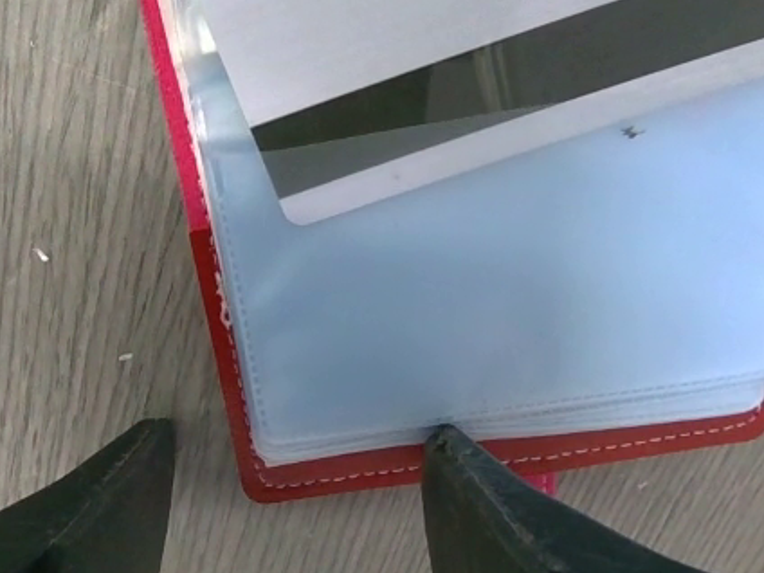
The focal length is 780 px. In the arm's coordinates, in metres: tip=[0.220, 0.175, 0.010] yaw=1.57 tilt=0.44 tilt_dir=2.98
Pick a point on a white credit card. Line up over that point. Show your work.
White credit card: pixel (442, 36)
Spot straight below the gripper: (292, 439)
Error right in the image ≈ 0.021 m
Error up in the image ≈ 0.073 m
Image right, in the arm's axes = (cos(yaw), sin(yaw)) = (cos(1.57), sin(1.57)) = (0.001, 1.000)
Image up, in the arm's axes = (-sin(yaw), cos(yaw)) = (-1.000, 0.001)
Move = error right × image right + error up × image up = 0.021 × (0.001, 1.000) + 0.073 × (-1.000, 0.001) = (-0.073, 0.021) m
Goal = tip + move = (0.220, 0.175) + (-0.073, 0.021) = (0.147, 0.196) m
Distance to move = √((-0.073)² + 0.021²) = 0.076 m
Lined up to begin with (within 0.02 m)? 0.076 ≥ 0.02, so no
